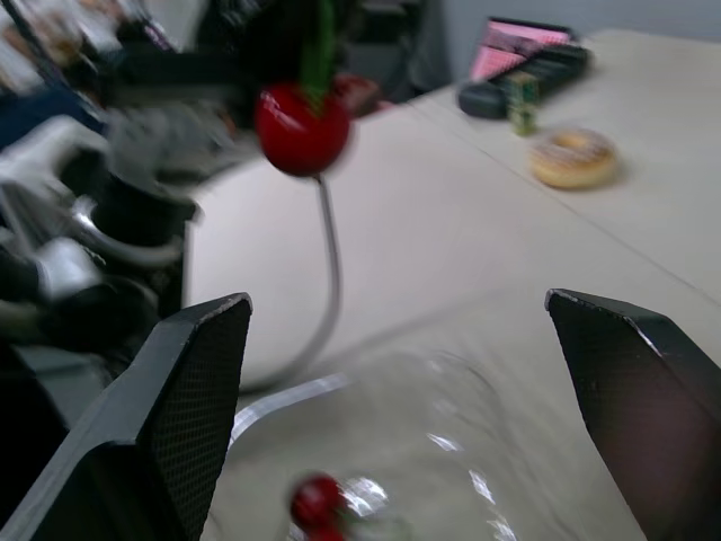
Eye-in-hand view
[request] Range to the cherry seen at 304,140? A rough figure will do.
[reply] Close to 13 cm.
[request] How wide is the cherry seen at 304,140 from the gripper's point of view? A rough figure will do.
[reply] 3 cm, roughly.
